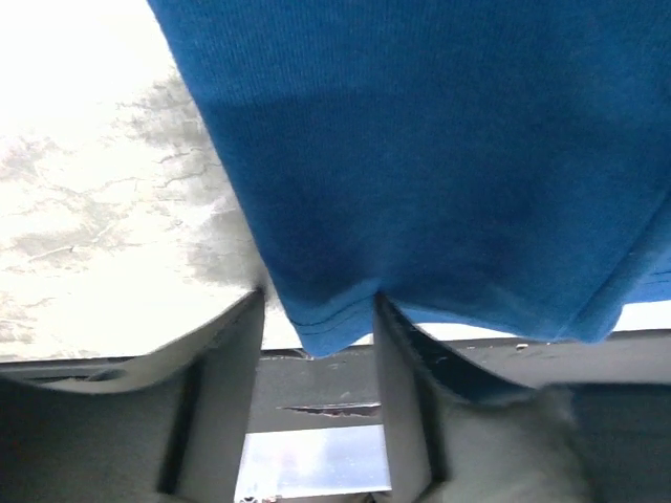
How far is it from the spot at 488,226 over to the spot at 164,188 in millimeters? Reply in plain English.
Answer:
The 3D distance between the spot at 488,226 and the spot at 164,188 comes to 87 mm.
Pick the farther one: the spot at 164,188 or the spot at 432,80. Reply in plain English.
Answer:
In terms of distance to the camera, between the spot at 164,188 and the spot at 432,80 the larger belongs to the spot at 164,188.
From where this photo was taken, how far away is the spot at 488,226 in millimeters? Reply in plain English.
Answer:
The estimated depth of the spot at 488,226 from the camera is 112 mm.
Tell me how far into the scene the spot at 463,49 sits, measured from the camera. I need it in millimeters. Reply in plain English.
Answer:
Measured from the camera, the spot at 463,49 is 73 mm away.
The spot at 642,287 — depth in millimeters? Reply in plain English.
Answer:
The photo places the spot at 642,287 at a depth of 150 mm.
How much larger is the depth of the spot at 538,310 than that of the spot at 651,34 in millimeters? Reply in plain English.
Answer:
The extra depth of the spot at 538,310 over the spot at 651,34 is 66 mm.
